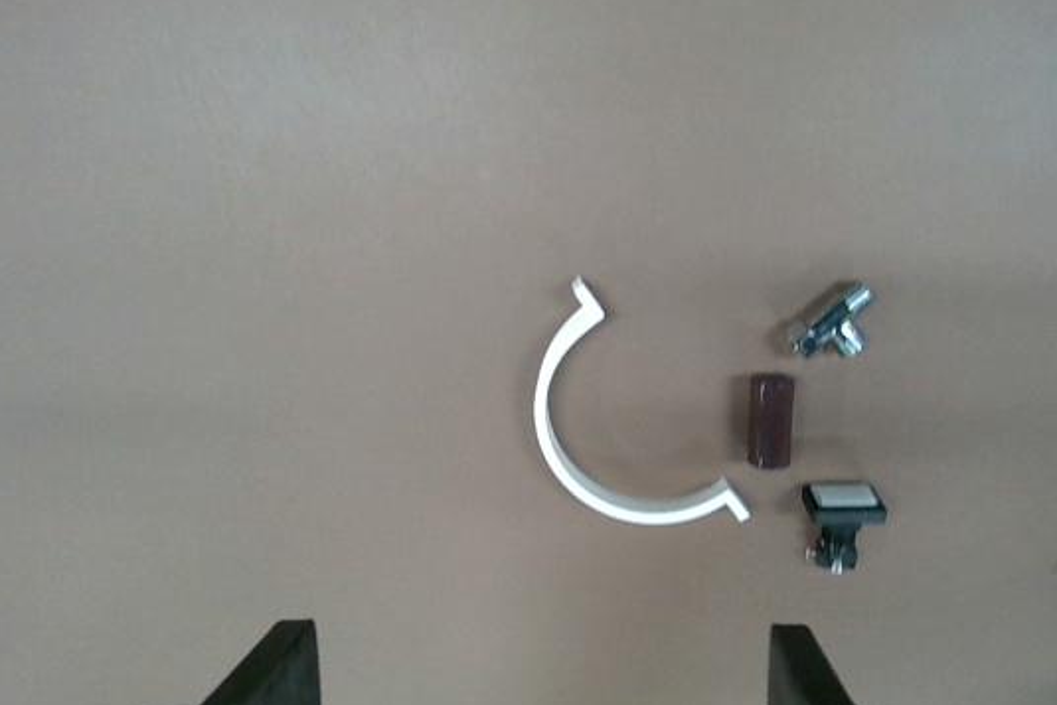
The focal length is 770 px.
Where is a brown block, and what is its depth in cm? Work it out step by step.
Pixel: (767, 417)
Endpoints: (767, 469), (773, 374)
Apparent span = √((773 − 767)² + (469 − 374)²) = 95 px
Real span ≈ 6.5 cm
Depth = focal length × real span ÷ apparent span = 770 × 6.5 ÷ 95 = 52.7 cm
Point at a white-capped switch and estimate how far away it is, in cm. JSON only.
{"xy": [842, 518], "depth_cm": 51.8}
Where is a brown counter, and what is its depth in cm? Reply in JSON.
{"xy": [251, 133], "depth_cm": 48.4}
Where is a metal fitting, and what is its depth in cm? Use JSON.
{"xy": [832, 318], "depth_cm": 49.8}
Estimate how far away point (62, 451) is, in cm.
54.0
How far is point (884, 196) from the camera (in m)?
0.49
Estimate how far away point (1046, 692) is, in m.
0.59
